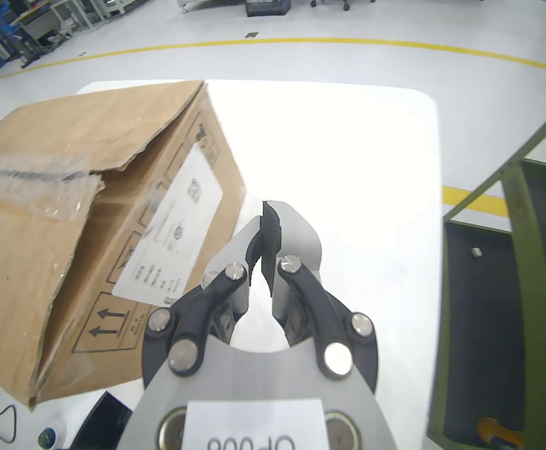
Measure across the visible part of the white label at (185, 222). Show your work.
Real span ≈ 13.0 cm
Endpoints: (141, 301), (213, 173)
Apparent span = √((213 - 141)² + (301 - 173)²) = 147 px
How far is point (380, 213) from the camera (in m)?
0.263
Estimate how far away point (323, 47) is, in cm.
159.6
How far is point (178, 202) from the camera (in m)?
0.169
